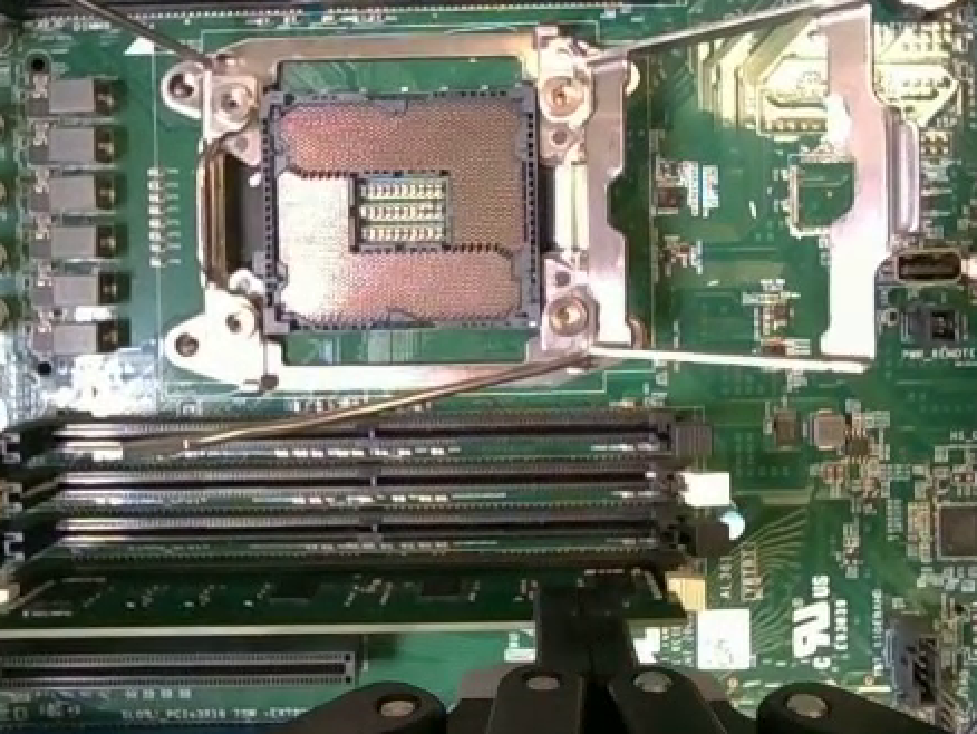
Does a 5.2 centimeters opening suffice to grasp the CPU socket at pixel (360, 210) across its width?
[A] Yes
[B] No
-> B
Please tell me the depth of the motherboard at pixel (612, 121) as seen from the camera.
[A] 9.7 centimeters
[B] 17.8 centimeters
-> B
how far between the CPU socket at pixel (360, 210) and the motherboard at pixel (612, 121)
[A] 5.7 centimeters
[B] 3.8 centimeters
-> A
